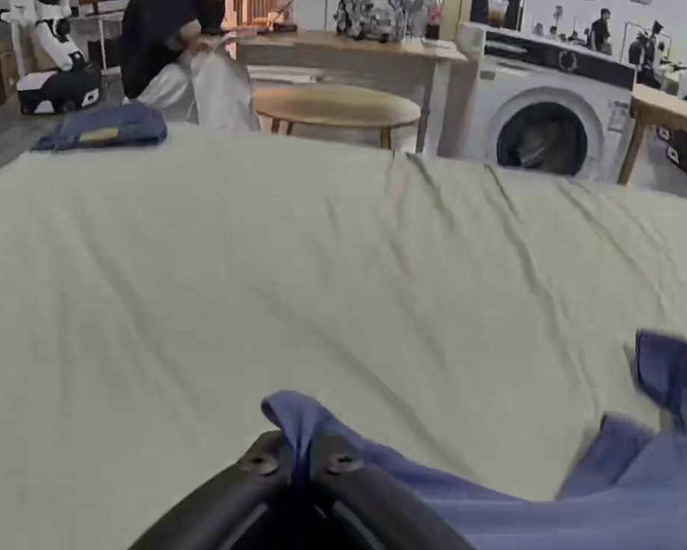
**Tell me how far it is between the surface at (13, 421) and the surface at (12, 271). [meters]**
Estimated: 0.227 meters.

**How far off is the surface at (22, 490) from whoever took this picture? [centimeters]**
22.9 centimeters.

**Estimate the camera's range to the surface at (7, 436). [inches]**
The depth is 10.1 inches.

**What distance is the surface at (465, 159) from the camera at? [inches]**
Looks like 57.3 inches.

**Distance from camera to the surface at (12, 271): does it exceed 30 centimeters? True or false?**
True

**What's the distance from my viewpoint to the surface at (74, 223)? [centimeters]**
The camera is 50.5 centimeters from the surface at (74, 223).

